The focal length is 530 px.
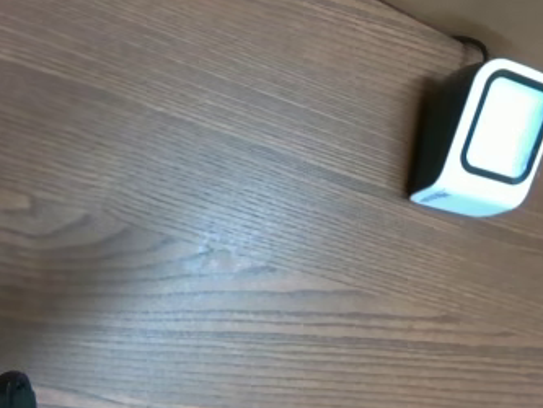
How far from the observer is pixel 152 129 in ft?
1.345

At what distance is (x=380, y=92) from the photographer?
0.474 m

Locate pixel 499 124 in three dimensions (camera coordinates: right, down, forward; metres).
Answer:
(0.184, -0.064, 0.416)

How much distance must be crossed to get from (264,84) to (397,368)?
0.272 m

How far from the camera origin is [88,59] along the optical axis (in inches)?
15.70

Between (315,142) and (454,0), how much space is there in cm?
17.4

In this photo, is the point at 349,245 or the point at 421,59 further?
the point at 421,59

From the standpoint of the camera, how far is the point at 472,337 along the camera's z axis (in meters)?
0.489

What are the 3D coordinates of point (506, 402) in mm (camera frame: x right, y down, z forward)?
(229, 193, 496)

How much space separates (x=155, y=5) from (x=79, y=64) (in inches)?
2.95

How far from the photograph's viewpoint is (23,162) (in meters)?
0.381

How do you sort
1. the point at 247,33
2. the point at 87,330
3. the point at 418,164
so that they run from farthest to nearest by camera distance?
the point at 418,164
the point at 247,33
the point at 87,330

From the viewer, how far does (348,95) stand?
0.464 m

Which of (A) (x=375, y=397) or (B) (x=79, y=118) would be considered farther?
(A) (x=375, y=397)

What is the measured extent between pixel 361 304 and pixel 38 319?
0.253m

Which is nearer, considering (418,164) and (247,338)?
(247,338)

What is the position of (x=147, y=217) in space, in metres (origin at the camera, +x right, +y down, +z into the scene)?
(-0.092, 0.011, 0.404)

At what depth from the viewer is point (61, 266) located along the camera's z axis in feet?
1.259

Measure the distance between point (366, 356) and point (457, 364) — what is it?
0.321ft

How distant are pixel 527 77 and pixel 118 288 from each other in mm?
356

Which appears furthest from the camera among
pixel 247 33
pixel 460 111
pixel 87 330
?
pixel 247 33

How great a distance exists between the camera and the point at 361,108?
1.532 ft

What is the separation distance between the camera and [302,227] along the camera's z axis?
1.451ft
